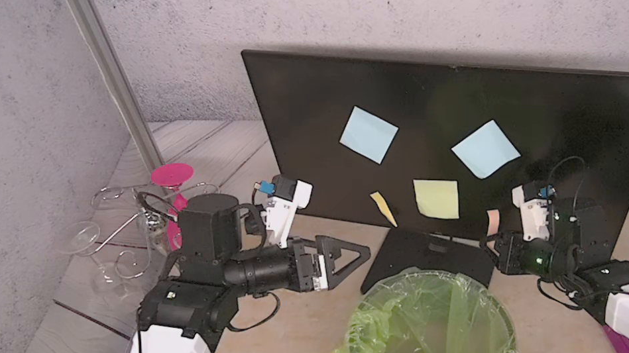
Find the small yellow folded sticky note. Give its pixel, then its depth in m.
(379, 201), 0.921 m
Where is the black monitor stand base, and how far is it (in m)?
(404, 250), 1.141 m
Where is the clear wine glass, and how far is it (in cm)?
(128, 263), 77.9 cm
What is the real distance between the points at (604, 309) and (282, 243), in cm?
40.6
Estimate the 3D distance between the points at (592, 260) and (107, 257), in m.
0.73
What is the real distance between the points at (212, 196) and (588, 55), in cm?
77.5
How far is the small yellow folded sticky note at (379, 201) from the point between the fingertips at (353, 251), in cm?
25.2
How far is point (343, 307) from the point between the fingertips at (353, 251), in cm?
9.6
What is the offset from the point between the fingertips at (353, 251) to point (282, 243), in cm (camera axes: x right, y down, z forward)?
-8.3, -1.0, -7.2
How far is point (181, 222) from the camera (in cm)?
53.3
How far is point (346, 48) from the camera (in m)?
0.96
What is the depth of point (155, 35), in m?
0.94
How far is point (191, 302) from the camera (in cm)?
50.9
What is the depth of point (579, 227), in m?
0.65
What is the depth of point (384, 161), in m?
0.83
